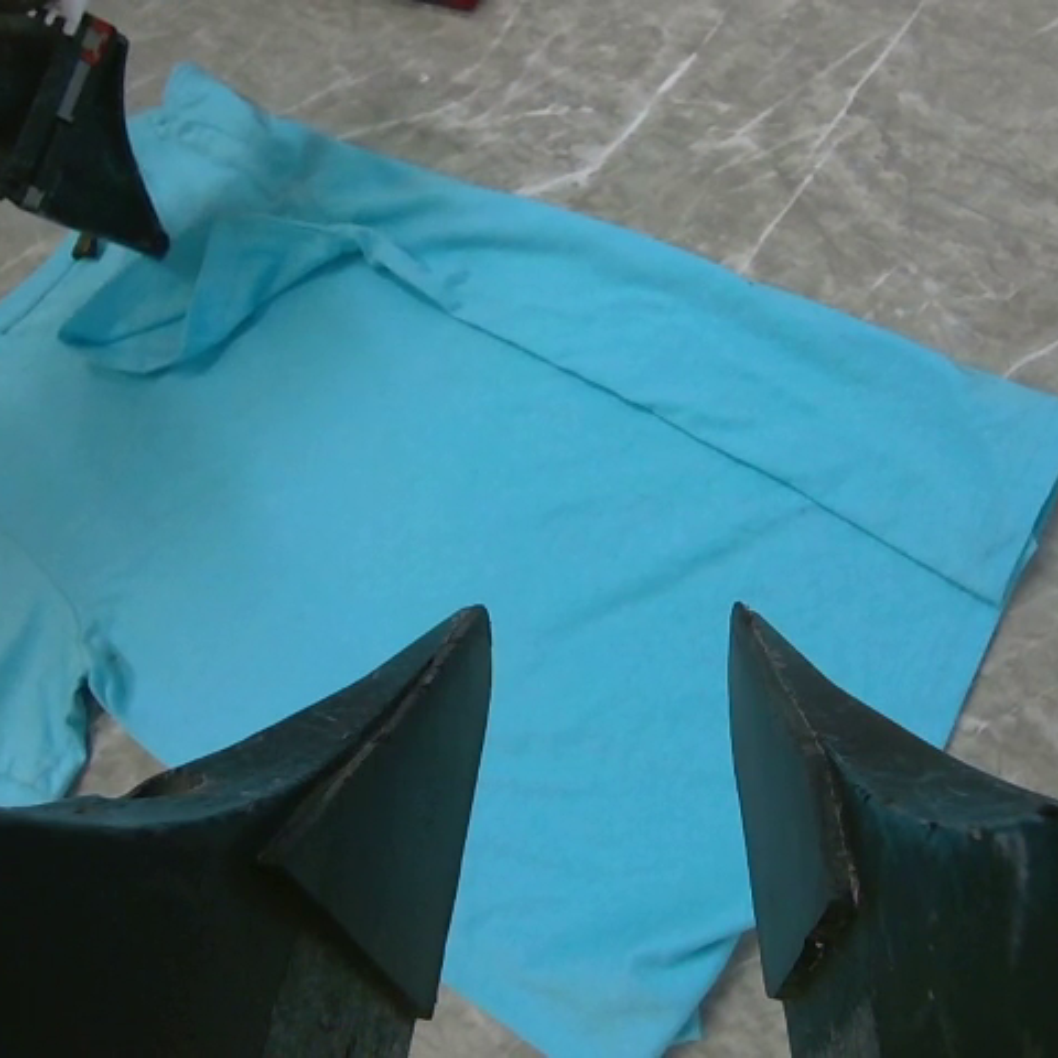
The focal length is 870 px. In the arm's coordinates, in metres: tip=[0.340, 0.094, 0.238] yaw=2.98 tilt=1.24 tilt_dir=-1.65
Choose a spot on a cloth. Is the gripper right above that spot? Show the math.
Cloth: pixel (402, 395)
Spot straight below the gripper: (764, 758)
Gap right in the picture ≈ -0.181 m
Gap up in the picture ≈ 0.189 m
Picture right, in the arm's axes = (cos(yaw), sin(yaw)) = (cos(2.98), sin(2.98)) = (-0.987, 0.161)
Picture up, in the arm's axes = (-sin(yaw), cos(yaw)) = (-0.161, -0.987)
Move = gap right × picture right + gap up × picture up = -0.181 × (-0.987, 0.161) + 0.189 × (-0.161, -0.987) = (0.148, -0.216) m
New position = tip + move = (0.340, 0.094) + (0.148, -0.216) = (0.488, -0.122) m
Distance to move = √(0.148² + (-0.216)²) = 0.262 m
Lined up (within 0.02 m)? 0.262 ≥ 0.02, so no
